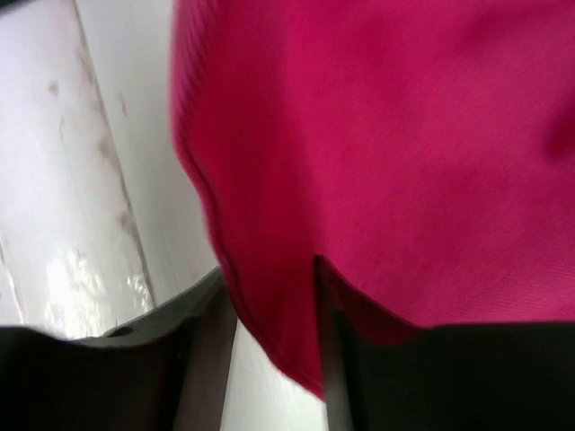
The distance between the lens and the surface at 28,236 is 22 cm.
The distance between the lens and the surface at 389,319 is 8 cm.
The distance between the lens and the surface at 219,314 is 10 cm.
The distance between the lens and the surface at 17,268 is 22 cm.
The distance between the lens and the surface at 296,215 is 17 cm.
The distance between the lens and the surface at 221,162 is 16 cm.
